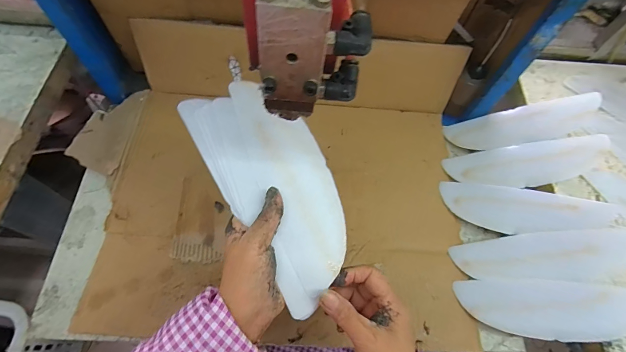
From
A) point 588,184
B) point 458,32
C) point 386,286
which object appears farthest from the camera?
point 458,32

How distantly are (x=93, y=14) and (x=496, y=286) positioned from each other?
27.42 inches

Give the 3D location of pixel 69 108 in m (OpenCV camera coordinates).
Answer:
(-0.744, -0.207, 1.004)

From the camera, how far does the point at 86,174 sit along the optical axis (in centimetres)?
51.4

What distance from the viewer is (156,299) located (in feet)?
1.421

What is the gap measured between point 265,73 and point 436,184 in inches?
17.18

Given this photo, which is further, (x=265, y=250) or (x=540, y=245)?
(x=540, y=245)

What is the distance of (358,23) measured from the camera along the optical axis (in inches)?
7.13

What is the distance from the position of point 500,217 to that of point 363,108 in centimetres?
28.9

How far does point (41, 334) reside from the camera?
0.418 metres

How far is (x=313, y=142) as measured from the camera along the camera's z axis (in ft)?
1.112

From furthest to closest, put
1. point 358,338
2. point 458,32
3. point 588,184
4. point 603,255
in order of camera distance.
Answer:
point 458,32
point 588,184
point 603,255
point 358,338

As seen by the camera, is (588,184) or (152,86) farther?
(152,86)

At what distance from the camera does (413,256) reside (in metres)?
0.489

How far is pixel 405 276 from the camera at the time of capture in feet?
1.543

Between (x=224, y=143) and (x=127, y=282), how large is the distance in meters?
0.264

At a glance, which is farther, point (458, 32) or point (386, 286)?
point (458, 32)

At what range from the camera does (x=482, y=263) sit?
1.547ft

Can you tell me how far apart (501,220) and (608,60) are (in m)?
0.393

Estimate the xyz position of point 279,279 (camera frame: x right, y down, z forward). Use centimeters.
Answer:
(-3.1, 9.8, 31.1)

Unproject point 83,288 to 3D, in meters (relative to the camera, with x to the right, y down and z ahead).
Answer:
(-0.305, 0.150, 0.437)

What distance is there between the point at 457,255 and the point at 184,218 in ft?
1.332

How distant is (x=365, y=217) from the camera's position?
0.507m
